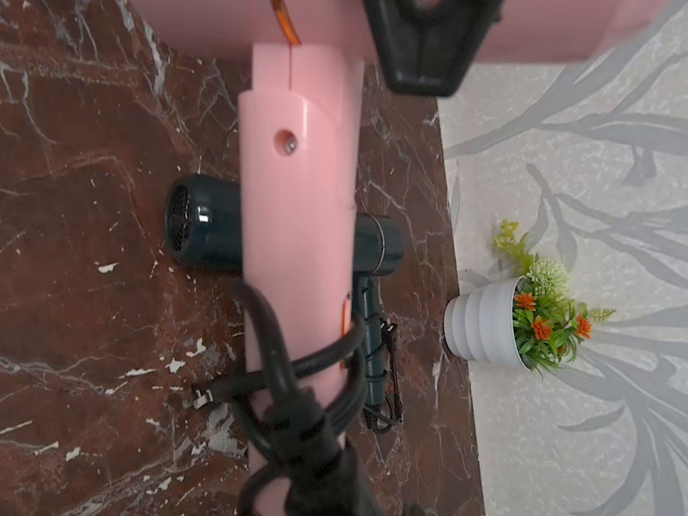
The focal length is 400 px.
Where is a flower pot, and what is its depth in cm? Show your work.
Pixel: (480, 320)
Opposite edges: (483, 286), (485, 362)
Span in the image = sqrt((485 - 483)^2 + (362 - 286)^2) = 76 px
True span: about 10.4 cm
Depth = focal length * true span / span in the image = 400 * 10.4 / 76 = 54.7 cm
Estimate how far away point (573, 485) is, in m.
0.61
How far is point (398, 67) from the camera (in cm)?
8.1
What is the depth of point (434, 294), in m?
0.61
